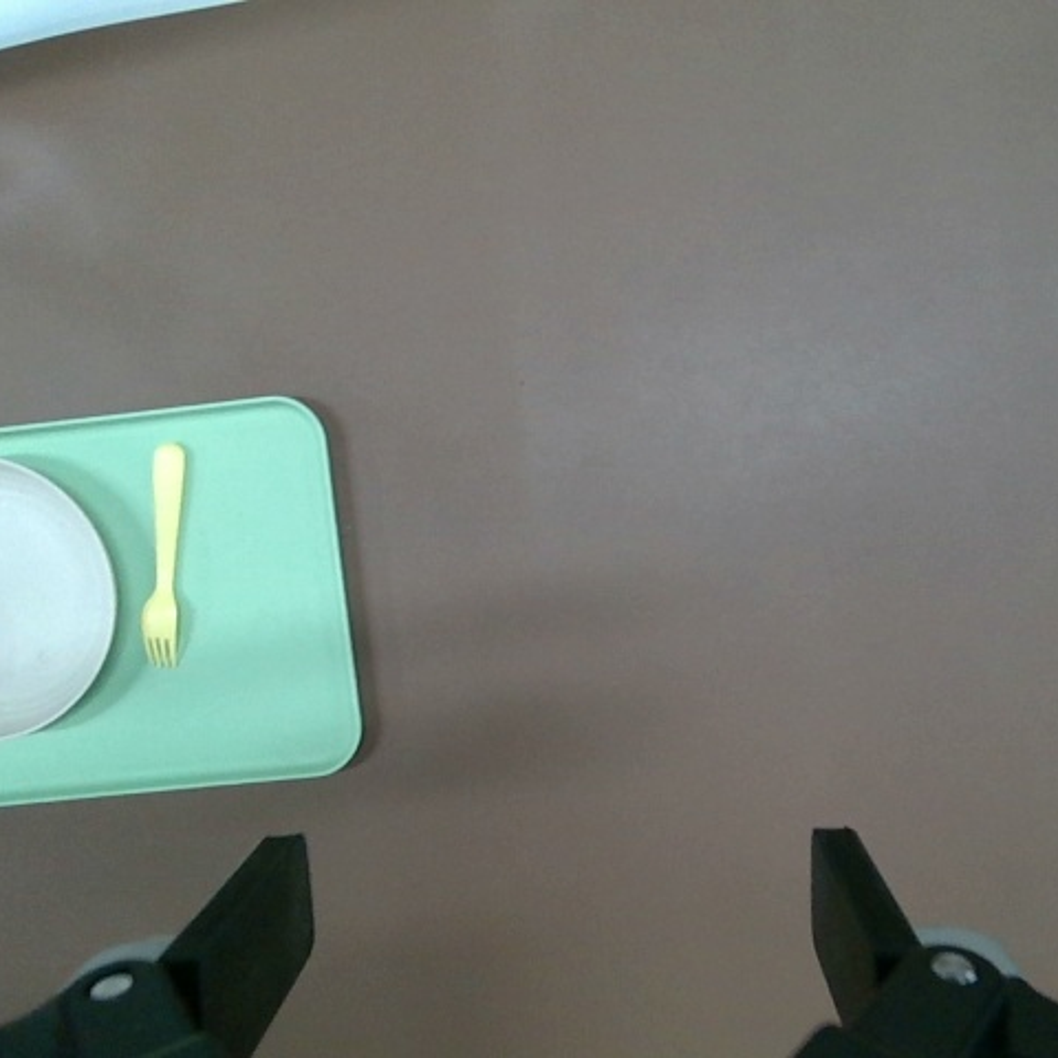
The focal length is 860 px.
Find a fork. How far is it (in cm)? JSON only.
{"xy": [168, 461], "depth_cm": 58.9}
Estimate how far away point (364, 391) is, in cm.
58.8
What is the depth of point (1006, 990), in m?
0.100
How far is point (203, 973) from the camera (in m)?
0.113
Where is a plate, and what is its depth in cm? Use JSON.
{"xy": [31, 596], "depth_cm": 59.8}
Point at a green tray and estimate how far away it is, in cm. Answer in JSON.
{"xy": [256, 706], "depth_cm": 59.9}
